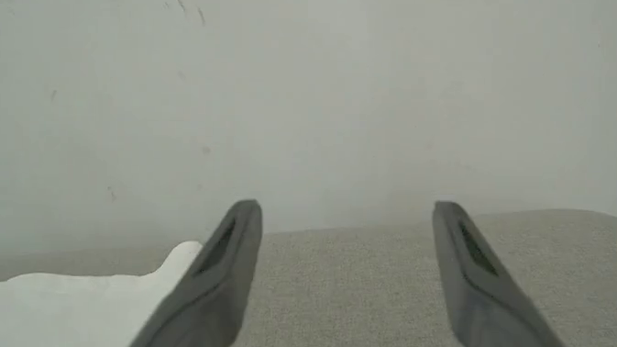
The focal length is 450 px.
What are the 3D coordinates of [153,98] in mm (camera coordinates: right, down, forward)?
(-176, -86, 530)

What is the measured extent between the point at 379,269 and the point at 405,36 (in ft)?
0.88

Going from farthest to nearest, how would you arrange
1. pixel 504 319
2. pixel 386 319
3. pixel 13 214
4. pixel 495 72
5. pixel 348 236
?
pixel 13 214 > pixel 495 72 > pixel 348 236 > pixel 386 319 > pixel 504 319

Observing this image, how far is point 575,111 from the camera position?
529 mm

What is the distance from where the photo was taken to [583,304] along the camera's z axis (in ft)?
1.01

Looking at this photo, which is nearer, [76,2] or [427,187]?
[76,2]

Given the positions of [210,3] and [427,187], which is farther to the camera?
[427,187]

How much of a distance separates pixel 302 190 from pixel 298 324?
0.916 ft

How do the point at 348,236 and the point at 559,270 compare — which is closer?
the point at 559,270

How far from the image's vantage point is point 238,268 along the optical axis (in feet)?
0.30

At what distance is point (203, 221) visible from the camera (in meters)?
0.60

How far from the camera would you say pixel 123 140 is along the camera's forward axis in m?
0.55

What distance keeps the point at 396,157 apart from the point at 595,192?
28.0 cm

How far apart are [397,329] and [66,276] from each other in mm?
280

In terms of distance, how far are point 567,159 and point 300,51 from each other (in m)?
0.37

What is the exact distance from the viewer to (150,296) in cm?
36.1

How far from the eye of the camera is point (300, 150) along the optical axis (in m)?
0.56

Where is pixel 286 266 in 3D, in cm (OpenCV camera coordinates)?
(-1.8, 7.8, 38.5)

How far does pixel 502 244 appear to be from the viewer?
390 mm

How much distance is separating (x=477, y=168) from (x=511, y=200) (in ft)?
0.23

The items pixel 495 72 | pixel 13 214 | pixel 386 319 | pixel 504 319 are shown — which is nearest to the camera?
pixel 504 319

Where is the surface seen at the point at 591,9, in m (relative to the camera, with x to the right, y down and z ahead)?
(0.318, -0.185, 0.475)

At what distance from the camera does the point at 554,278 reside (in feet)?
1.11
